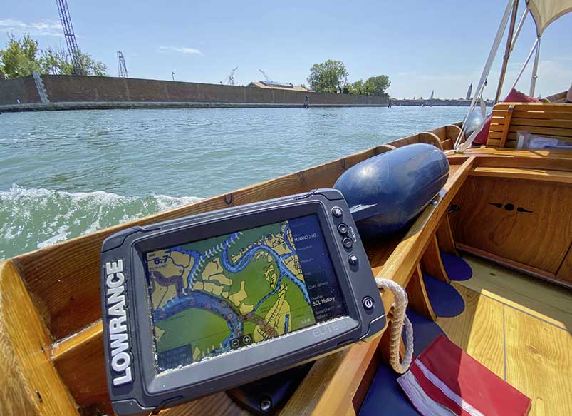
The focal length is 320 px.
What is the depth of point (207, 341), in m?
0.26
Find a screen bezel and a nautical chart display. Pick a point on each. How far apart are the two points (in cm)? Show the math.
Screen bezel: at (238, 354), depth ~ 25.5 cm
Nautical chart display: at (239, 290), depth ~ 28.0 cm
Gap across the image ~ 4.4 cm
Depth gap = 28.0 - 25.5 = 2.5 cm
Straight-line distance = sqrt(gap across the image**2 + depth gap**2) = sqrt(4.4**2 + 2.5**2) = 5.1 cm
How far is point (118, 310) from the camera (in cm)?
24.2
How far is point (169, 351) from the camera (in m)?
0.25
